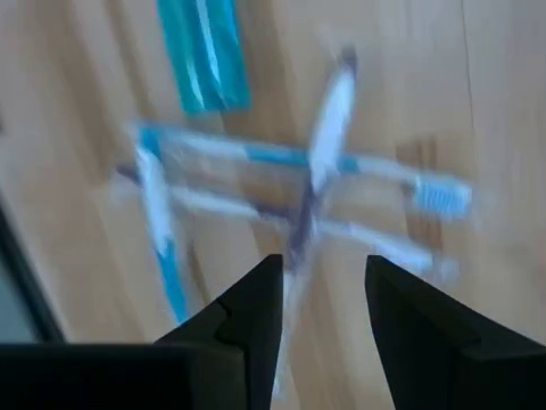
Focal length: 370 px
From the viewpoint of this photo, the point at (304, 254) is 8.6 in away.
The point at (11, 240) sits 9.0 in from the camera.
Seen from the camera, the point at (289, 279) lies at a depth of 8.8 in.
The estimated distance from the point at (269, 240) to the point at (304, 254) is 0.9 in.
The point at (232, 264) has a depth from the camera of 8.8 in.
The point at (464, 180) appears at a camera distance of 7.9 in.
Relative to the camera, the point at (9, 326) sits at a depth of 9.7 in.
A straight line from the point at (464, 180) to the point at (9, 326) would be 11.7 in long.
